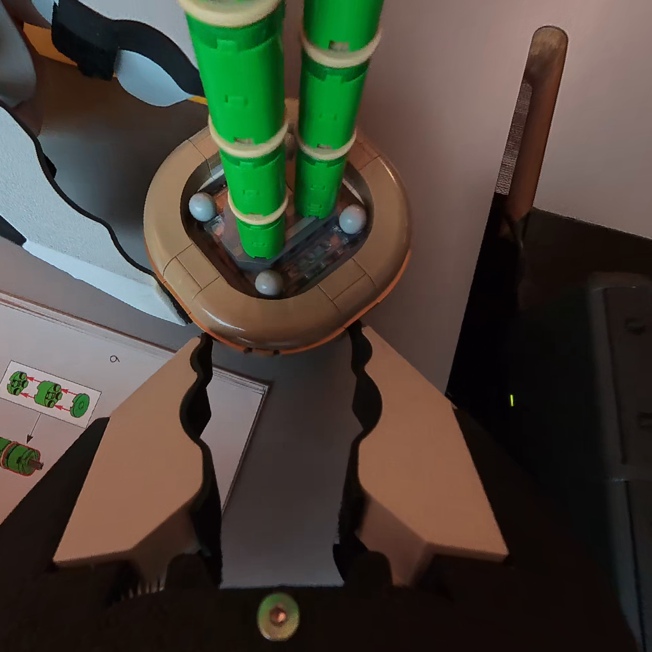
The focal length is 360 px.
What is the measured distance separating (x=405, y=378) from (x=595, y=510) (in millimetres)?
75

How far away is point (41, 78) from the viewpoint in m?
0.148

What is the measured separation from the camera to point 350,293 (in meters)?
0.132

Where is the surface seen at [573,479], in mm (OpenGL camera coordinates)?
(82, -53, -128)

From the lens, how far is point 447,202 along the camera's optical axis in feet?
0.684

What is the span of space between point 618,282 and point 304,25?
123 mm

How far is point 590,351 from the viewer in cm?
13.0

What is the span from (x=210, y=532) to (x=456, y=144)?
23.4 cm

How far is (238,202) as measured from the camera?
0.103 meters

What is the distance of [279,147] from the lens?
89mm

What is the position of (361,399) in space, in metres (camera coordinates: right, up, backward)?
(0.010, -0.022, -0.106)

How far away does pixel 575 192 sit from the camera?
21.8cm

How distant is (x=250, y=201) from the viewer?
10.0 centimetres

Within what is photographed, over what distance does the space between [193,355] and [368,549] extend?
2.91 inches

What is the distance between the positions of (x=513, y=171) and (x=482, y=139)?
0.97 inches

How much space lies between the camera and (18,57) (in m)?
0.129

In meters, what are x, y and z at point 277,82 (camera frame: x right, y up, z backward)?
(-0.010, 0.046, -0.075)

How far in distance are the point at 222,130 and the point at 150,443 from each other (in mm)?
70
